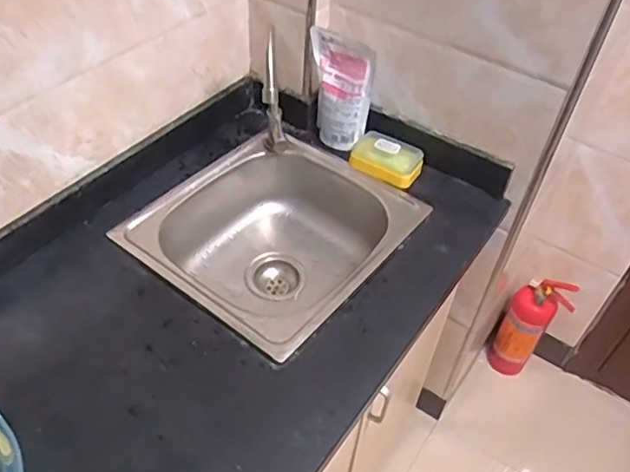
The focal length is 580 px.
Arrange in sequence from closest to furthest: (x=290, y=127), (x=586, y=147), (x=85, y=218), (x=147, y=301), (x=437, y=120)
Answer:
(x=147, y=301)
(x=85, y=218)
(x=437, y=120)
(x=290, y=127)
(x=586, y=147)

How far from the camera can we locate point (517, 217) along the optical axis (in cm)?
108.1

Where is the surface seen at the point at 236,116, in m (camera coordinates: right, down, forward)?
(-0.154, -0.234, 1.148)

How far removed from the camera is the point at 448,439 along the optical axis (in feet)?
5.234

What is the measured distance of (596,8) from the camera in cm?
82.2

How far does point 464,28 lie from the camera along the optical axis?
911mm

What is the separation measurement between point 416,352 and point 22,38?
1101 mm

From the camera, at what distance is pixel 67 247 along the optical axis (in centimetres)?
89.4

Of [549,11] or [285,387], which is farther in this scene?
[549,11]

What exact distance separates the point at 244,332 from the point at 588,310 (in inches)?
45.18

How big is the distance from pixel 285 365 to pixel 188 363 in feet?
0.426

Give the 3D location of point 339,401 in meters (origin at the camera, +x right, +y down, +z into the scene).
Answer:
(0.032, 0.215, 0.756)

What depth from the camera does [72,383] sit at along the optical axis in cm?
72.6

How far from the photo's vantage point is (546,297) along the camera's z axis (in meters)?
1.519

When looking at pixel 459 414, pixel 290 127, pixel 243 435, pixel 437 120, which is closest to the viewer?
pixel 243 435

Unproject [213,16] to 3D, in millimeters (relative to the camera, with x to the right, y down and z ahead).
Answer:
(-175, -376, 1007)

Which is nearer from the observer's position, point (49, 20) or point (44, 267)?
point (49, 20)

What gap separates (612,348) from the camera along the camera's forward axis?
5.395 feet

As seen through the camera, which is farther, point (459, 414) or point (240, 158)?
point (459, 414)

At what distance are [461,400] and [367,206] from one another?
84.2 cm

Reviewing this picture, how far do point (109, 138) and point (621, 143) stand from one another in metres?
1.083

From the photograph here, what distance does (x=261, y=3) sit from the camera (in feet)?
3.451

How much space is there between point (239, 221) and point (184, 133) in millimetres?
197
